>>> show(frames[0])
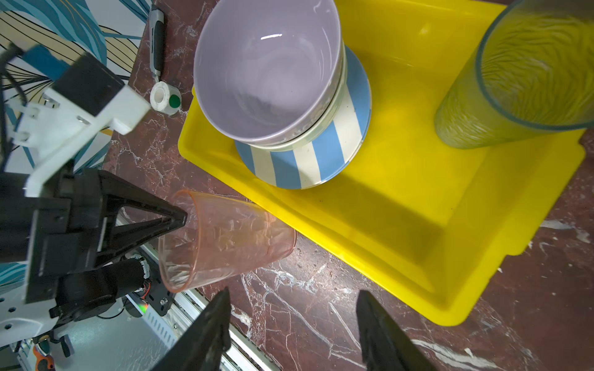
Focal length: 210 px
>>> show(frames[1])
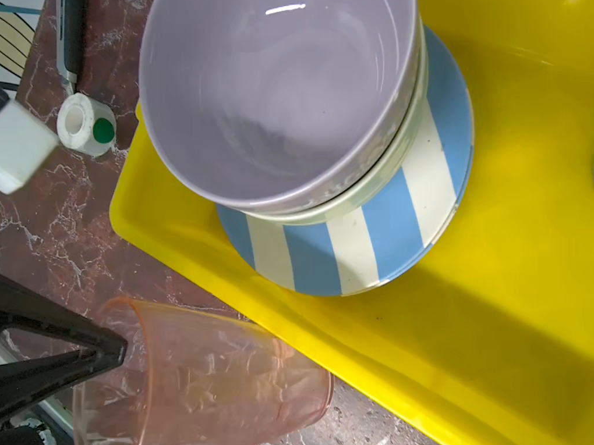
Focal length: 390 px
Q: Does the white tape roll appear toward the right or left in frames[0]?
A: left
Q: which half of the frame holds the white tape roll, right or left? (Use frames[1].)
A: left
